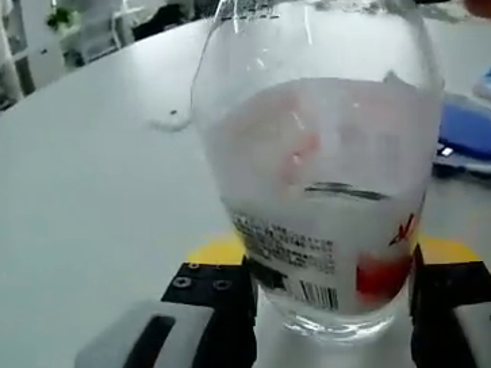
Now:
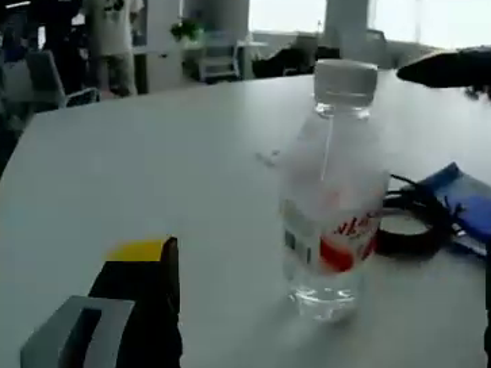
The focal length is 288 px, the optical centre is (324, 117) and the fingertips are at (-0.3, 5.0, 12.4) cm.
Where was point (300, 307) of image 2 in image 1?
[315, 334]
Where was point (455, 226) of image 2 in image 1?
[437, 145]
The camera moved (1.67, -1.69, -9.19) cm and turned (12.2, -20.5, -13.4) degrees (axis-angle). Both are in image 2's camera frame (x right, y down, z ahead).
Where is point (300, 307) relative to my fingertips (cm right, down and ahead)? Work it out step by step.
In image 1: (315, 334)
Lens distortion: large, but it has little effect on this depth
Corrected for the turn = (315, 334) rotated by (-12.2, 20.5, 13.4) degrees = (358, 460)
Parallax in y = 460 - 307 = 153 px
Pixels from centre = 460 - 117 = 343 px
Depth = (focal length * move down - pixels from centre * move ahead) / parallax = (288 * (-1.69) - 343 * (-9.19)) / 153 = (-486.72 - (-3152.17)) / 153 = 2665.45 / 153 = 17.4 cm
Right of the camera ≈ -1.7 cm
Down from the camera ≈ 13.7 cm
Offset = (right, down, depth) - fingertips = (-1.7, 13.7, 17.4) - (-0.3, 5.0, 12.4) = (-1.4, 8.7, 5.0) cm
Would closing now pinch that exact spot? no
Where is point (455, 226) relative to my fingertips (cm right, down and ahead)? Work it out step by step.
In image 1: (437, 145)
Lens distortion: too large to triangulate
Estimated depth ≈ 28.1 cm
Right of the camera ≈ 14.5 cm
Down from the camera ≈ 12.1 cm
Offset = (right, down, depth) - fingertips = (14.5, 12.1, 28.1) - (-0.3, 5.0, 12.4) = (14.8, 7.1, 15.7) cm
Would closing now pinch that exact spot? no
